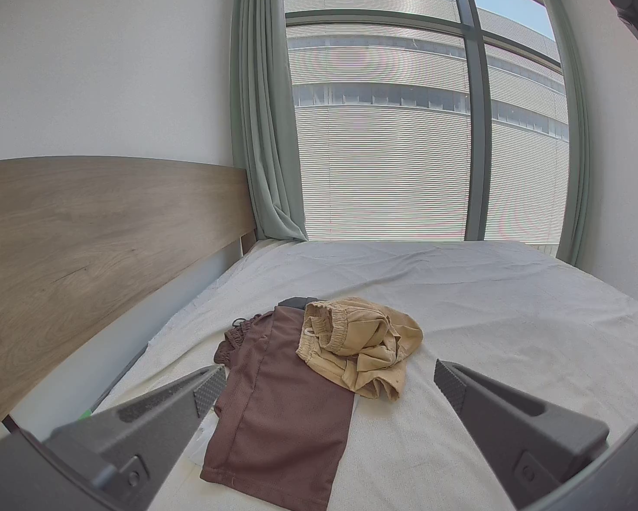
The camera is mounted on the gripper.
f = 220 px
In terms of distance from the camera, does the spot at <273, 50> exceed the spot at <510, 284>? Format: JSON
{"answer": true}
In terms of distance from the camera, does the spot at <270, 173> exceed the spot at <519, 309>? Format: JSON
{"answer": true}
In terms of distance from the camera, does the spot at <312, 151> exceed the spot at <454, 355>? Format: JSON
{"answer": true}
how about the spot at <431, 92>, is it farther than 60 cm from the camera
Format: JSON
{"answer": true}
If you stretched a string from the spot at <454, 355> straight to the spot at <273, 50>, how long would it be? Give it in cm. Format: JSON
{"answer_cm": 170.9}
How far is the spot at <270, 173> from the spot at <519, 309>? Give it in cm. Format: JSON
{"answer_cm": 136.4}
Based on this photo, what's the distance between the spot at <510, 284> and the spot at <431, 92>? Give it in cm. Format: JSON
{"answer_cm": 137.2}
